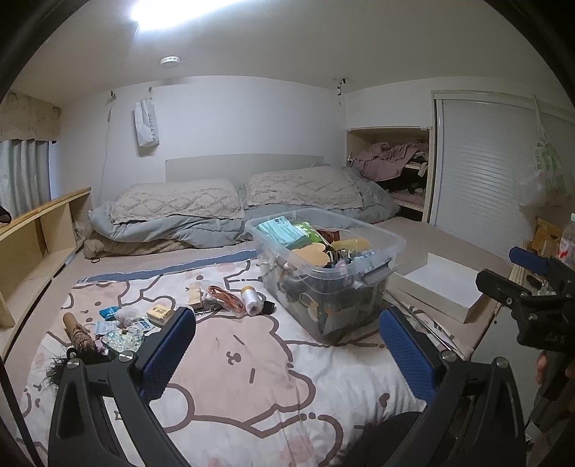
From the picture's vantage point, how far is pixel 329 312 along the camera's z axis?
1.359 ft

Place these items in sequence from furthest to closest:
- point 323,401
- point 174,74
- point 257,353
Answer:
point 174,74
point 257,353
point 323,401

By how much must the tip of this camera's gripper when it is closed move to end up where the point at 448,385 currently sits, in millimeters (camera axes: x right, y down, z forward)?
(57, 13, -82)

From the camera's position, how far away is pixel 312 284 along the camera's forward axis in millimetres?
405

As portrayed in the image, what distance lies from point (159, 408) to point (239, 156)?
4.632 feet

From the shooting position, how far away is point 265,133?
1.382 m

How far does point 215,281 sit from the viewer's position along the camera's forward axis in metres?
0.662

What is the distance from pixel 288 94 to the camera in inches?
52.45

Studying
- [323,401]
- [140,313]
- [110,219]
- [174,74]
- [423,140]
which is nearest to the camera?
[323,401]

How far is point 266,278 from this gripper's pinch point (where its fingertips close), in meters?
0.503

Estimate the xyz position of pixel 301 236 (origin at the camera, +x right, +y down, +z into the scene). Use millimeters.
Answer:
(42, -22, 561)

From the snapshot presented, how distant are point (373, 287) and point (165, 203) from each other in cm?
94.4

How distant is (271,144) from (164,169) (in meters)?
0.742

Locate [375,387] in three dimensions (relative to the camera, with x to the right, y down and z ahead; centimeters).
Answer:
(15.8, 24.7, 30.2)

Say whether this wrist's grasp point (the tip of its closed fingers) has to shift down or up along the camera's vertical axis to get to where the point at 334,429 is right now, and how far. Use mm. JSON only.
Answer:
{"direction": "down", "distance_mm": 244}

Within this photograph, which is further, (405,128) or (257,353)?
(405,128)

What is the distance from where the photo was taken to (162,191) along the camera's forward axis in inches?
38.61

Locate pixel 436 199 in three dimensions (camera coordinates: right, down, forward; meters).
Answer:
(0.897, -0.274, 1.066)

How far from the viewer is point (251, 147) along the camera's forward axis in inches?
54.41

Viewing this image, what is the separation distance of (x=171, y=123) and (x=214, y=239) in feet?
2.779

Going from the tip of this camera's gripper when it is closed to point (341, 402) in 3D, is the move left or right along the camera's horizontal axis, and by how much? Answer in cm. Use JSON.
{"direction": "right", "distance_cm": 9.3}

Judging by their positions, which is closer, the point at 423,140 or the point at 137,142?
the point at 137,142

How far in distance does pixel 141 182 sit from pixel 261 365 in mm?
1315

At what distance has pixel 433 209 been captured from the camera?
109.8 centimetres

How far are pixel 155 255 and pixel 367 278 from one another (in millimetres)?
878

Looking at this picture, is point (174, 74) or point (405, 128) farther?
point (405, 128)

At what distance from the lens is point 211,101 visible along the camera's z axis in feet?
3.754
